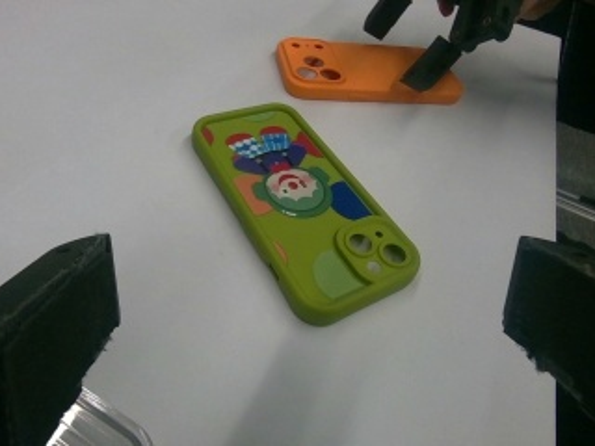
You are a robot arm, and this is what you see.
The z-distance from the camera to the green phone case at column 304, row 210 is 8.8 inches.
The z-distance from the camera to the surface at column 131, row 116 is 10.4 inches.
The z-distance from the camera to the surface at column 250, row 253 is 8.3 inches.
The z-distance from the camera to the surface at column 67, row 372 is 2.7 inches.
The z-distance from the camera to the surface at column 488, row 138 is 12.6 inches.
